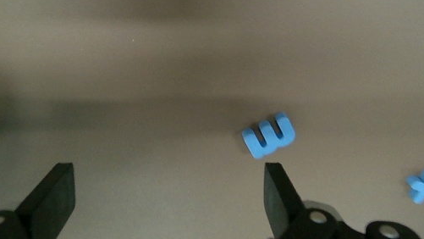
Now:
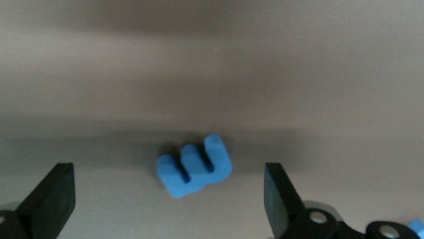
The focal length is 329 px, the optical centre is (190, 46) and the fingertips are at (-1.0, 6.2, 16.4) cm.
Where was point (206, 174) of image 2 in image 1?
[277, 139]
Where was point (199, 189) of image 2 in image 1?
[273, 151]
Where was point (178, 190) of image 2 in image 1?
[258, 152]
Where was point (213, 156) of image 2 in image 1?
[282, 127]
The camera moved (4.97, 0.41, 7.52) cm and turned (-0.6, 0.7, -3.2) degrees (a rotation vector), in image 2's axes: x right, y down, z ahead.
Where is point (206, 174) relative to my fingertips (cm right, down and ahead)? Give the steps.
In image 1: (277, 139)
Lens distortion: small
With the camera's turn undone = (277, 139) rotated by (0.6, -0.7, 3.2) degrees = (267, 140)
Disparity in x = 267 - 206 = 61 px
Pixels from centre = 267 - 190 = 77 px
Depth = (focal length × move right - pixels from centre × move ahead) / disparity = (329 × 4.97 - 77 × 7.52) / 61 = (1635.13 - 579.04) / 61 = 1056.09 / 61 = 17.3 cm
Right of the camera = (x - centre x) × depth / focal length = (206 - 190) × 17.3 / 329 = 0.8 cm
Down from the camera = (y - centre y) × depth / focal length = (174 - 46) × 17.3 / 329 = 6.7 cm
From the fingertips = (right, down, depth) - fingertips = (0.8, 6.7, 17.3) - (-1.0, 6.2, 16.4) = (1.8, 0.5, 0.9) cm
Would closing now pinch that exact spot? maybe
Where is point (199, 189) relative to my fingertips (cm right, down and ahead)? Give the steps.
In image 1: (273, 151)
Lens distortion: small
With the camera's turn undone = (273, 151) rotated by (0.6, -0.7, 3.2) degrees = (263, 151)
Disparity in x = 263 - 199 = 64 px
Pixels from centre = 263 - 190 = 73 px
Depth = (focal length × move right - pixels from centre × move ahead) / disparity = (329 × 4.97 - 73 × 7.52) / 64 = (1635.13 - 548.96) / 64 = 1086.17 / 64 = 17.0 cm
Right of the camera = (x - centre x) × depth / focal length = (199 - 190) × 17.0 / 329 = 0.5 cm
Down from the camera = (y - centre y) × depth / focal length = (189 - 46) × 17.0 / 329 = 7.4 cm
From the fingertips = (right, down, depth) - fingertips = (0.5, 7.4, 17.0) - (-1.0, 6.2, 16.4) = (1.5, 1.2, 0.6) cm
Would closing now pinch that exact spot? maybe
